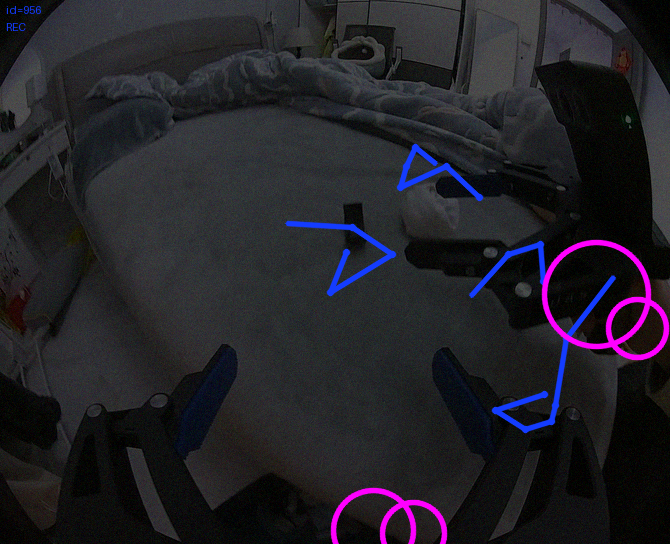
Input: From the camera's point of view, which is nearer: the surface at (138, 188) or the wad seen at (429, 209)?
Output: The wad seen at (429, 209).
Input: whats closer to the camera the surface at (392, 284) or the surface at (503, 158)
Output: The surface at (392, 284).
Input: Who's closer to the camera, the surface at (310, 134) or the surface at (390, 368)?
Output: The surface at (390, 368).
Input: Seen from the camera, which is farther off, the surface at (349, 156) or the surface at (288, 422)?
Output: The surface at (349, 156).
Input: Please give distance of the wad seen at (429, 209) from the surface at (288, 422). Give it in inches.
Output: About 8.7in.
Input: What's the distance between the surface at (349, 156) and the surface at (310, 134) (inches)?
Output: About 5.9in.
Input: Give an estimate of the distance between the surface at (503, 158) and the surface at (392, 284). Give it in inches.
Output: About 13.4in.
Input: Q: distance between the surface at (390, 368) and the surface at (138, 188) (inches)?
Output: About 19.0in.
